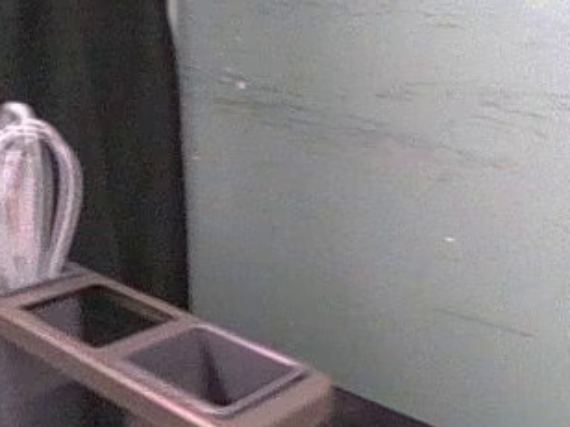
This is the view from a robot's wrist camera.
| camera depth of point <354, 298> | 96.0 centimeters |
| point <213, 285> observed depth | 112.8 centimeters |
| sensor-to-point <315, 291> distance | 99.8 centimeters |
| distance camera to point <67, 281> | 37.2 centimeters |
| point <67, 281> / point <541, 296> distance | 58.0 centimeters |
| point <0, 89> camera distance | 95.9 centimeters |
